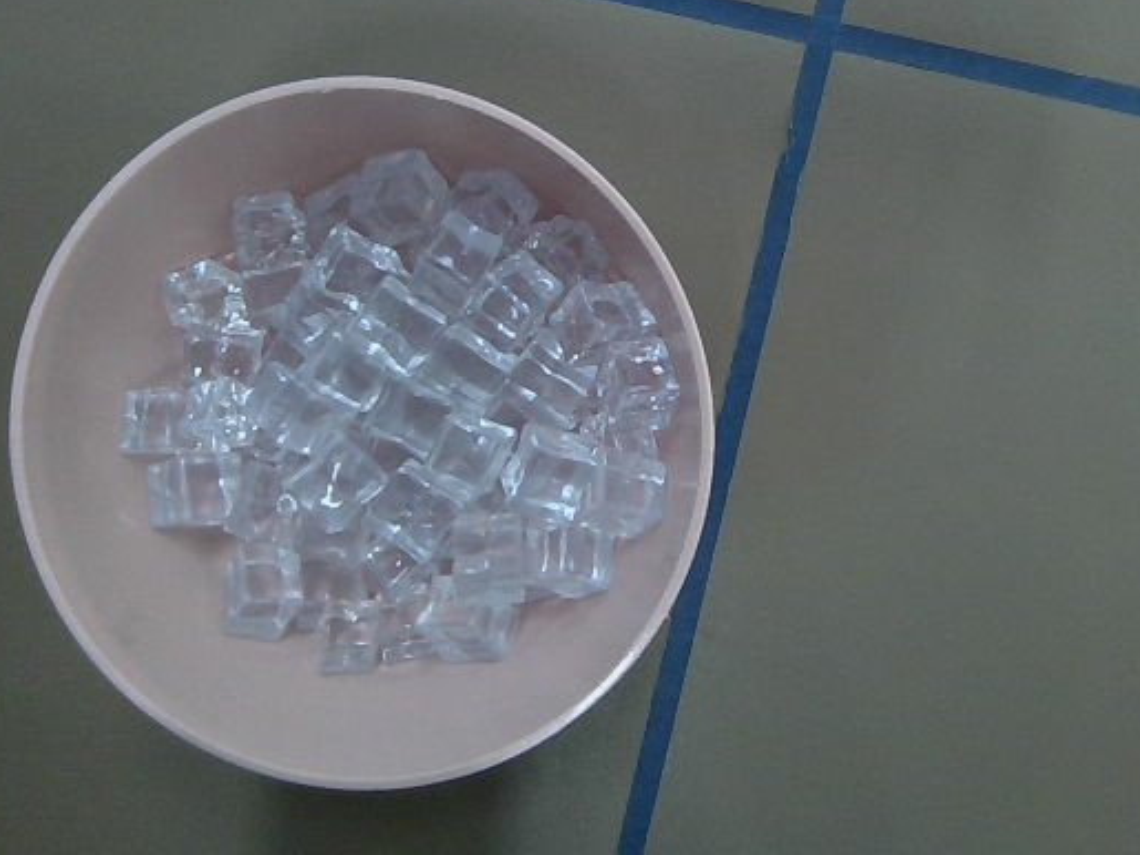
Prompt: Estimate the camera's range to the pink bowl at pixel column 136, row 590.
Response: I'd say 32.1 centimetres.

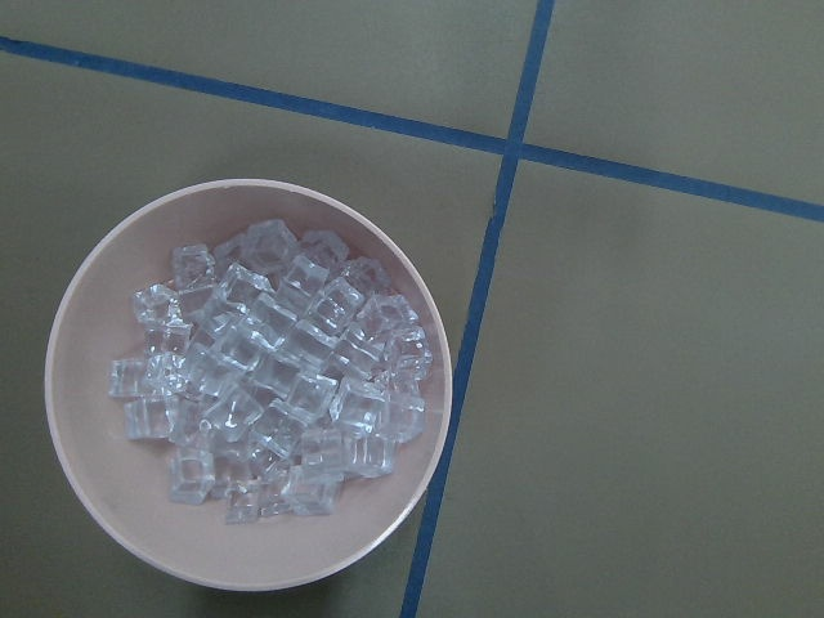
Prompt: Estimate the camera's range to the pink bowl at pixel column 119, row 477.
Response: I'd say 32.3 centimetres.

